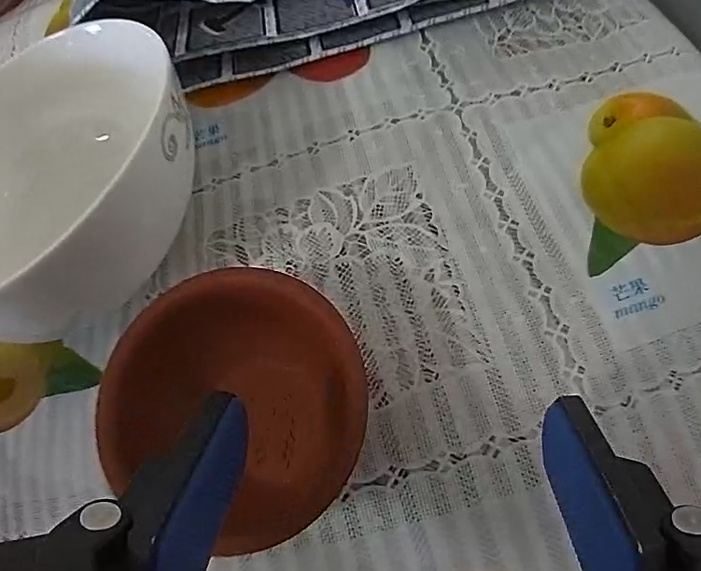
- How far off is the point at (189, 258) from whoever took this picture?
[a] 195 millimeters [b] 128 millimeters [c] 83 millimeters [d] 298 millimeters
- [a]
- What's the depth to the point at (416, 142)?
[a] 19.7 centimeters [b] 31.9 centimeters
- [a]
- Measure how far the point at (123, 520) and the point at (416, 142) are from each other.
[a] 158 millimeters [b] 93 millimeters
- [a]
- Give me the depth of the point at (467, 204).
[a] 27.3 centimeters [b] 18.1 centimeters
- [b]
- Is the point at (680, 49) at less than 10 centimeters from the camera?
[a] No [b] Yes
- [a]
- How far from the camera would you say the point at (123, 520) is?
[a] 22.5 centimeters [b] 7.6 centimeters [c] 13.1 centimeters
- [b]
